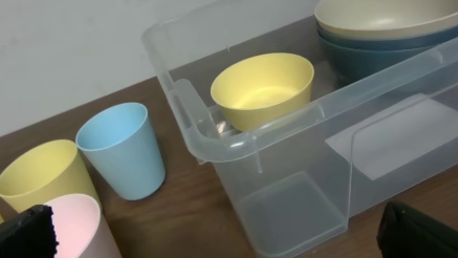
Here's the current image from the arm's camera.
Say someone nudges the blue-grey bowl seen at (350, 41) straight away from the middle of the picture. Would it slide right or left? Format: JSON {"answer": "right"}
Is the blue-grey bowl seen at (350, 41) less or more of a hazard to an arm working on the left side of the view than to one on the right? Format: JSON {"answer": "less"}
